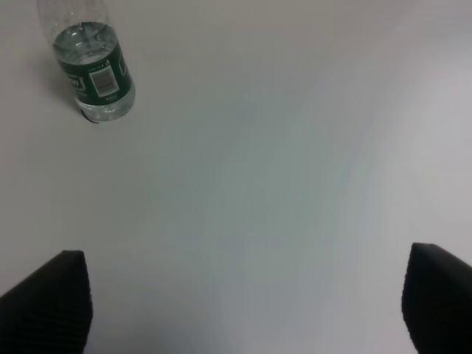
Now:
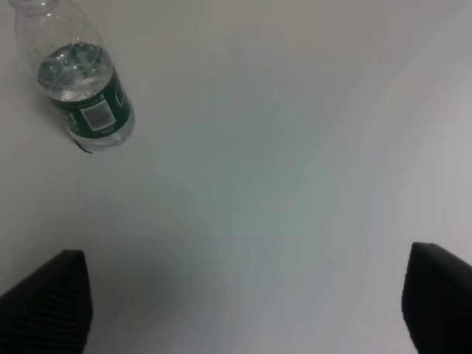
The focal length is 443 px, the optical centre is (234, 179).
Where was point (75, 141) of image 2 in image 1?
[82, 111]
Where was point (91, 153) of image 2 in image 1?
[96, 123]
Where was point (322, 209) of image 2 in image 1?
[300, 158]
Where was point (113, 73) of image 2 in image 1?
[117, 44]
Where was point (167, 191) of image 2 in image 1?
[163, 149]
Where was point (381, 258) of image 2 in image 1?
[352, 193]
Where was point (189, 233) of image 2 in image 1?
[183, 181]
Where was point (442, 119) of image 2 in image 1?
[400, 86]
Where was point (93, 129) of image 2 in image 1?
[99, 95]
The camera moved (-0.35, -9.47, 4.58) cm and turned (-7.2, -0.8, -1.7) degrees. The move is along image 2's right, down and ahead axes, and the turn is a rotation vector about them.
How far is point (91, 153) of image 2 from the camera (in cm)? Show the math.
In image 1: (96, 123)
Lens distortion: small
With the camera's turn undone = (96, 123) rotated by (7.2, 0.8, 1.7) degrees = (102, 61)
Disparity in y = 61 - 153 = -92 px
Pixels from centre = 61 - 179 = -118 px
Depth = (focal length · move down - pixels from centre · move ahead) / disparity = (443 · (-9.47) - (-118) · 4.58) / (-92) = (-4195.21 - (-540.44)) / (-92) = -3654.77 / (-92) = 39.7 cm
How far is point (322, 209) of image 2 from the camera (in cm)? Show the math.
In image 1: (300, 158)
Lens distortion: small
With the camera's turn undone = (300, 158) rotated by (7.2, 0.8, 1.7) degrees = (309, 104)
Disparity in y = 104 - 209 = -105 px
Pixels from centre = 104 - 179 = -75 px
Depth = (focal length · move down - pixels from centre · move ahead) / disparity = (443 · (-9.47) - (-75) · 4.58) / (-105) = (-4195.21 - (-343.5)) / (-105) = -3851.71 / (-105) = 36.7 cm
